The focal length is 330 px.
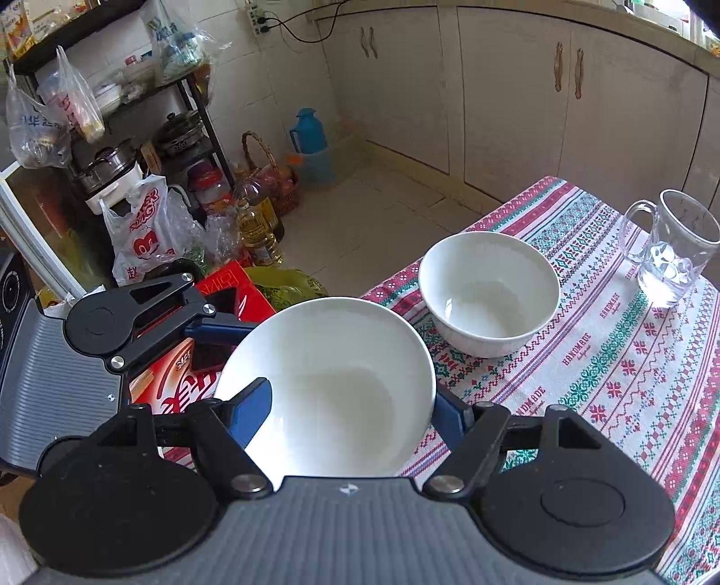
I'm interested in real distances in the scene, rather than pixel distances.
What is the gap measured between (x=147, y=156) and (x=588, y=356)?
4.440 ft

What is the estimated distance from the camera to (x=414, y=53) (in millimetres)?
920

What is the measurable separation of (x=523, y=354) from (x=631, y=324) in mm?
124

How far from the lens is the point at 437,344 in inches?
10.37

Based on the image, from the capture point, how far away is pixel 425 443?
0.711ft

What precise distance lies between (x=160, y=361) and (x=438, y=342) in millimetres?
442

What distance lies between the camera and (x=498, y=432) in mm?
75

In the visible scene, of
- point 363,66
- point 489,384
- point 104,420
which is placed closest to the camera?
point 104,420

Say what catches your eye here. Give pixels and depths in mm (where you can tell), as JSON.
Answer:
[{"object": "white bowl", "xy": [329, 387], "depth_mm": 158}, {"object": "red box", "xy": [180, 383], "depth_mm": 447}, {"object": "glass mug", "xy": [671, 252]}, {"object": "patterned tablecloth", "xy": [608, 360], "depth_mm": 216}]

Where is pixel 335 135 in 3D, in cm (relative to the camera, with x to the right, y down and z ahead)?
(-6.0, -83.8, 145.9)

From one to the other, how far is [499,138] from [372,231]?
582 mm

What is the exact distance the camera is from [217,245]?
1050mm

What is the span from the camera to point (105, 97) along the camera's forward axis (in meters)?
0.71

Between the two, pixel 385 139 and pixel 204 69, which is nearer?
pixel 204 69

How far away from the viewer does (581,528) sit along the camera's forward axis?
0.04 meters

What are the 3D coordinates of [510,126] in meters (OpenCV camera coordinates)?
(0.494, -0.562, 0.829)

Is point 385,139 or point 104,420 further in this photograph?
point 385,139

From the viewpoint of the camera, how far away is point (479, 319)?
268 millimetres
